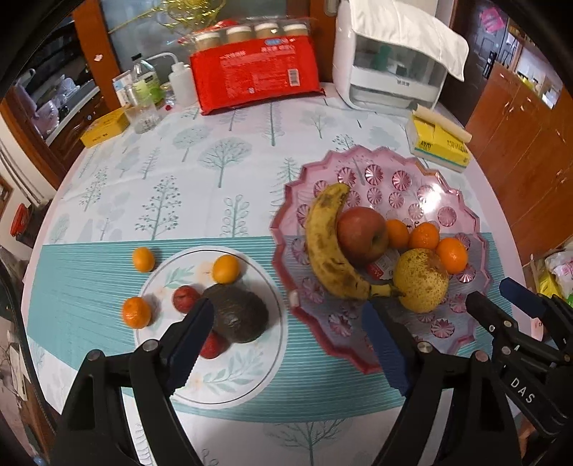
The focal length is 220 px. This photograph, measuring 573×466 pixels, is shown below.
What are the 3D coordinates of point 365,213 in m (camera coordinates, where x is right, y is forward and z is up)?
(0.086, 0.225, 0.031)

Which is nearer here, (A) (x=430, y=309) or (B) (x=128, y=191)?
(A) (x=430, y=309)

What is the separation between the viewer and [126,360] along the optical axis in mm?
60

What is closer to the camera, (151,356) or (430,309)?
(151,356)

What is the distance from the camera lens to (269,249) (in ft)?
0.906

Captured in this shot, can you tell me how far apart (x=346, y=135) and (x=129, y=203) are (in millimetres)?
424

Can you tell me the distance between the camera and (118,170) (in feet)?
1.189

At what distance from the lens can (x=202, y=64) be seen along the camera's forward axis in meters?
0.322

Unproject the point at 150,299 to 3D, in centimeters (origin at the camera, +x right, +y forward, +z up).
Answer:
(-17.7, 24.5, -7.5)

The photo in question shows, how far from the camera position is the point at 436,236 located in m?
0.224

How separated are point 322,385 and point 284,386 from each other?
0.041 m

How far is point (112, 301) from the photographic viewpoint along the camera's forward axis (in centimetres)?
24.1

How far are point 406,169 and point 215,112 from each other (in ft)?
1.397

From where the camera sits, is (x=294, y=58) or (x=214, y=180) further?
(x=294, y=58)

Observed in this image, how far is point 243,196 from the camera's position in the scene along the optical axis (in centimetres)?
31.4

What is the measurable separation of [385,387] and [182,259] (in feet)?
0.989

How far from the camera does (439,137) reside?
1.021 ft
